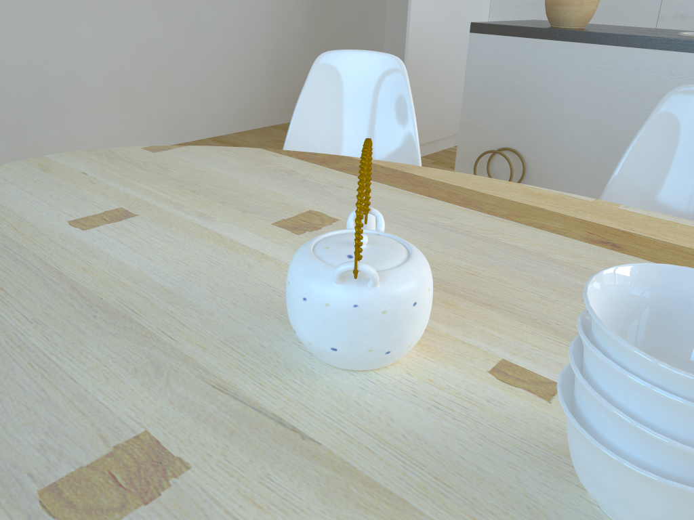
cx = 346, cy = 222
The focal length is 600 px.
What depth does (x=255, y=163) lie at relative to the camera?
4.01ft

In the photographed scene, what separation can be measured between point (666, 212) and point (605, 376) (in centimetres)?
115

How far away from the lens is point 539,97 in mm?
2277

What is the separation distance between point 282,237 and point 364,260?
337mm

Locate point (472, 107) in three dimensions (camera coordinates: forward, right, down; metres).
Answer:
(2.48, 0.52, -0.47)

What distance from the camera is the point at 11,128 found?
329 cm

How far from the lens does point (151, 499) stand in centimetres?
43

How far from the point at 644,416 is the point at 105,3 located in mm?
3778

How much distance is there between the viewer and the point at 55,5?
10.8 feet

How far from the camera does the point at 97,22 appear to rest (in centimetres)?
349

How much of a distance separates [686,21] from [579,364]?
3.71 meters

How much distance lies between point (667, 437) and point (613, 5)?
12.8ft

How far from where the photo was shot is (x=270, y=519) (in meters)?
0.42

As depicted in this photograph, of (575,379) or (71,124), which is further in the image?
(71,124)

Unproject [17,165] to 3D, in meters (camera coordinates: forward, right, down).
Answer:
(1.15, -0.63, -0.11)

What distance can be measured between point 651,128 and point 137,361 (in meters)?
1.26

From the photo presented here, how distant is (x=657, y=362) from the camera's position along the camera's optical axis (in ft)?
1.12

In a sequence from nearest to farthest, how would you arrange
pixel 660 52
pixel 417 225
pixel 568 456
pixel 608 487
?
pixel 608 487
pixel 568 456
pixel 417 225
pixel 660 52

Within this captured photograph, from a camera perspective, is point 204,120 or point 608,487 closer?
point 608,487

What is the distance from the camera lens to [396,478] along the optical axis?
0.46 meters

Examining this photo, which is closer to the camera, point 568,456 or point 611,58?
point 568,456

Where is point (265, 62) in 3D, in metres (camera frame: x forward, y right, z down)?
(4.54, -0.62, -1.21)

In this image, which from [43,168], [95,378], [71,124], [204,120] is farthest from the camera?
[204,120]
